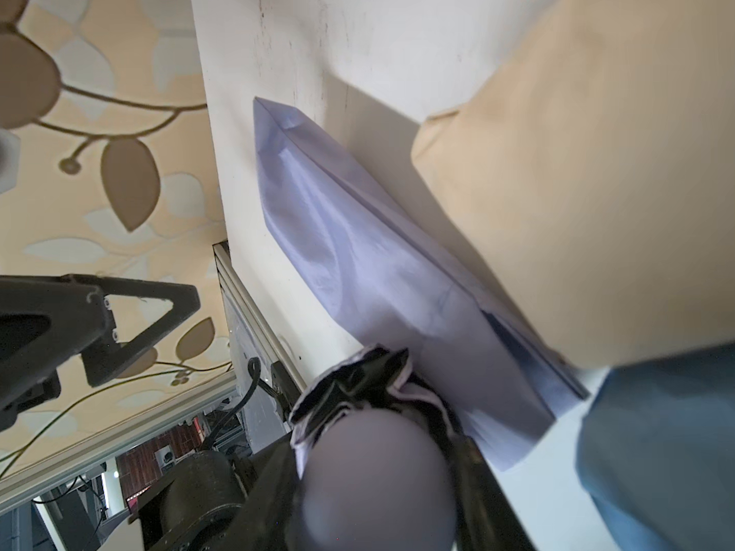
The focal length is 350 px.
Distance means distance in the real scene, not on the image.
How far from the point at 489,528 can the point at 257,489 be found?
0.050m

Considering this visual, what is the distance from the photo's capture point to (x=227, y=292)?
512 mm

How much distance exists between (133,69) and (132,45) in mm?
21

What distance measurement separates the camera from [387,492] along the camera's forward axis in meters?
0.075

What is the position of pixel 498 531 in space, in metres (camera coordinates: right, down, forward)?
(0.024, 0.044, 0.065)

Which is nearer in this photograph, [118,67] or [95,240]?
[118,67]

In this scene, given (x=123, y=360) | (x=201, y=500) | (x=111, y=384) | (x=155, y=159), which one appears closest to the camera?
(x=123, y=360)

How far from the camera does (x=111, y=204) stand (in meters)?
0.410

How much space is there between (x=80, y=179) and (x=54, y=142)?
41 millimetres

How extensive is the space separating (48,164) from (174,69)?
161mm

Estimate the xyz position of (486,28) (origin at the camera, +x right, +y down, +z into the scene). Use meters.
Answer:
(0.033, -0.064, 0.094)

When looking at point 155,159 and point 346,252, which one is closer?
point 346,252

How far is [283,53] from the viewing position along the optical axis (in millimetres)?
187

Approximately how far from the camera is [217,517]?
26.6 cm

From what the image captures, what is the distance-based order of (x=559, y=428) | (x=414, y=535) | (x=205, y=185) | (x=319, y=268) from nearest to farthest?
(x=414, y=535) < (x=559, y=428) < (x=319, y=268) < (x=205, y=185)

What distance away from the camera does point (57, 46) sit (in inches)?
12.27

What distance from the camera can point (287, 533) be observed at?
8.3cm

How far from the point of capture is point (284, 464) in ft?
0.286

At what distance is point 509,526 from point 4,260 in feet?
1.745

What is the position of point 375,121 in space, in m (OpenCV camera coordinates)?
(0.004, -0.059, 0.140)

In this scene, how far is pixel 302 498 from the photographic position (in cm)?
7.9

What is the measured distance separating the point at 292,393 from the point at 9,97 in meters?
0.372

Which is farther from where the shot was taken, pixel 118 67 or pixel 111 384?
pixel 111 384
